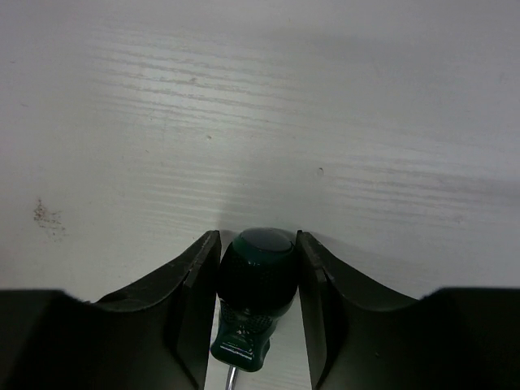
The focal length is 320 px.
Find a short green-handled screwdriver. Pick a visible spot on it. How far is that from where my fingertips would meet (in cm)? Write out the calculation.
Where the fingertips would meet: at (257, 238), depth ≈ 14.9 cm
Short green-handled screwdriver: at (257, 280), depth ≈ 12.3 cm
Forward = object depth - fingertip depth = 12.3 - 14.9 = -2.6 cm
Right of the fingertips ≈ 0.0 cm
Down from the fingertips ≈ 1.3 cm
Total distance = sqrt(forward^2 + right^2 + down^2) = sqrt((-2.6)^2 + 0.0^2 + 1.3^2) = 2.9 cm
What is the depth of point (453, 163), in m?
0.138
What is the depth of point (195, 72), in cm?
14.4
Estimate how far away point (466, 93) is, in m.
0.134
